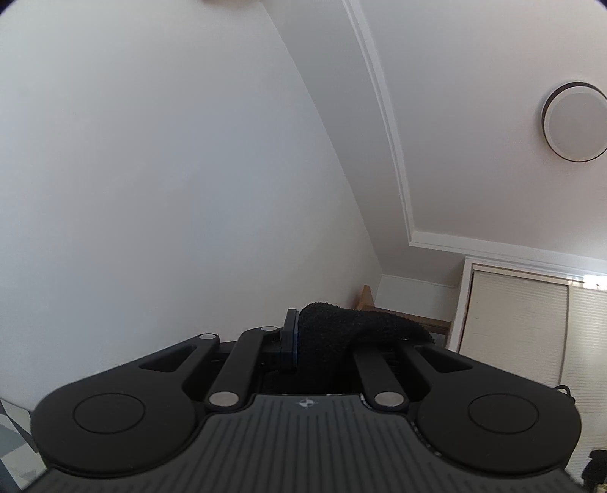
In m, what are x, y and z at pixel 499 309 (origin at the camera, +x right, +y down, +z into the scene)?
(1.593, 0.487, 1.878)

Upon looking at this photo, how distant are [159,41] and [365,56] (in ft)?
3.013

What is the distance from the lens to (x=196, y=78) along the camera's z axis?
2.547 ft

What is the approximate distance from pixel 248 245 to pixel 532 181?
1719 millimetres

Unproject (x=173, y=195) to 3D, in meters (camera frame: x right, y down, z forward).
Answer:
(-0.403, -0.167, 0.798)

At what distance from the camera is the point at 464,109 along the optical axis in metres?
1.154

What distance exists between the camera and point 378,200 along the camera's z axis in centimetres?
198.1

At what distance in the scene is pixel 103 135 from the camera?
560mm

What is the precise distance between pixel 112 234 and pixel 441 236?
228.9 cm

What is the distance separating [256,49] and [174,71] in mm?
460

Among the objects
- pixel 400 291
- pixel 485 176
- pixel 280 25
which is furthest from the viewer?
pixel 400 291

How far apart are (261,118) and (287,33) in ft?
1.667

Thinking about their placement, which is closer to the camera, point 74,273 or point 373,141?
point 74,273

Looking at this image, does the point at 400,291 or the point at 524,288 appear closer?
the point at 524,288

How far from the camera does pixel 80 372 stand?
0.557 metres

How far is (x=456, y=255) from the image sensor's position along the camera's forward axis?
2.168 metres

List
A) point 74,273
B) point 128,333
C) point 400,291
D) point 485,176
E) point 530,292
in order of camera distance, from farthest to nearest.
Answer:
point 400,291 → point 530,292 → point 485,176 → point 128,333 → point 74,273

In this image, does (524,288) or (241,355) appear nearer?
(241,355)

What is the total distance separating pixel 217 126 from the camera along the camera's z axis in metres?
0.899

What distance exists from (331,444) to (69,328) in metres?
0.821

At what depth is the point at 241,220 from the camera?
3.501 ft

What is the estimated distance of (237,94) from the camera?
0.951 metres

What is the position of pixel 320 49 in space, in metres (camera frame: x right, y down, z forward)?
(0.075, -0.972, 1.122)
